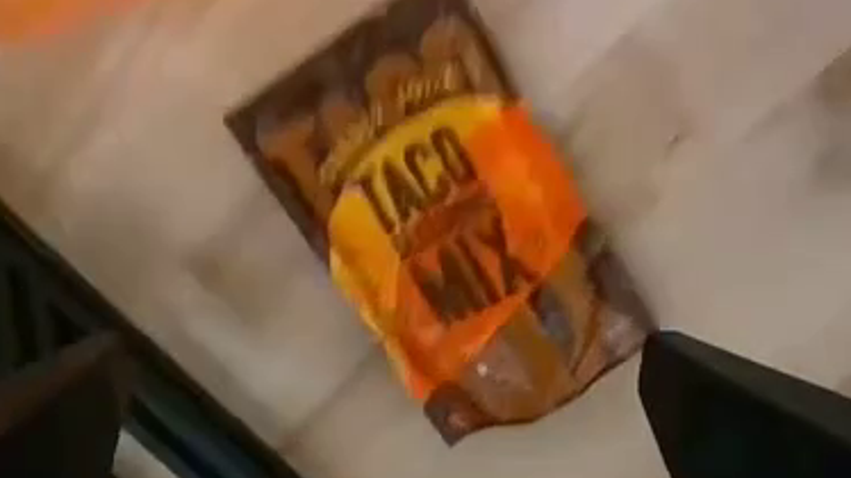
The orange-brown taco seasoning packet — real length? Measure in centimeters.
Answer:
12.6
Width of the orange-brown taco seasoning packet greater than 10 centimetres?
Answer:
no
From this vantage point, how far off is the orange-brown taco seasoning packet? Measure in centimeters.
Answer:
21.8
